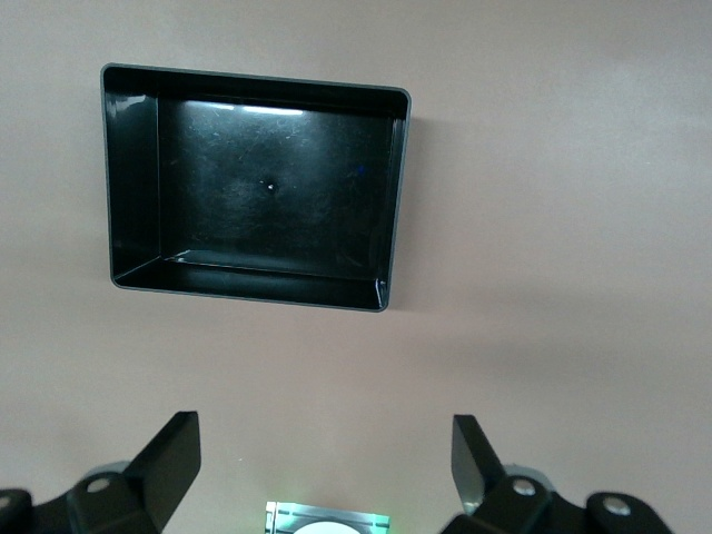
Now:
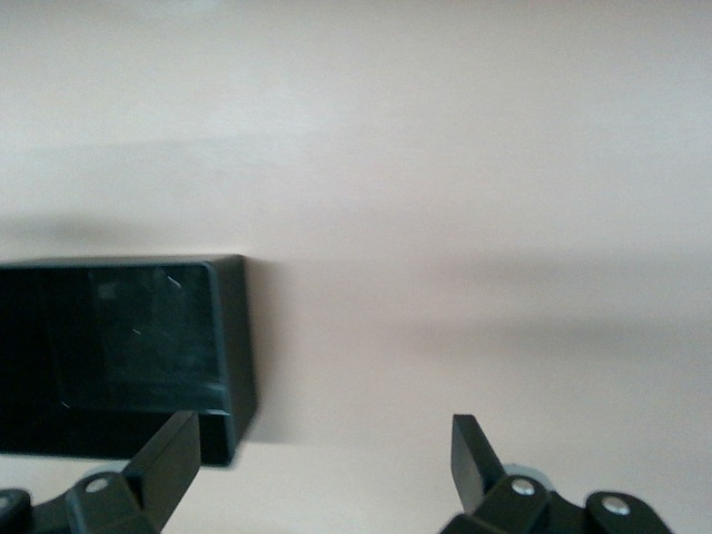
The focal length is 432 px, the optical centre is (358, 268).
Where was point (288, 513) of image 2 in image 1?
[65, 393]
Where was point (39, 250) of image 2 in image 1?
out of view
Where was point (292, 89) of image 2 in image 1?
out of view
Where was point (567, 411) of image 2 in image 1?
[316, 310]
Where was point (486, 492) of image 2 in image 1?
on the gripper
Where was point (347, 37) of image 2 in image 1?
out of view
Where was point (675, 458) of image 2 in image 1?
[401, 358]
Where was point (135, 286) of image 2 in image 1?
out of view
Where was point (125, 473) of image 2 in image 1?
on the gripper
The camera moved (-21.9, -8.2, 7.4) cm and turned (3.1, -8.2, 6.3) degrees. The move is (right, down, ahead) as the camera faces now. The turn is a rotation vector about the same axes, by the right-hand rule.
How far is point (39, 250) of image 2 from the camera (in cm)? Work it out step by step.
In image 1: out of view, so can't triangulate
Depth by eye ~ 57.5 cm
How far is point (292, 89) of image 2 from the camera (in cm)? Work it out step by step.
In image 1: out of view, so can't triangulate
Depth by eye ~ 49.1 cm
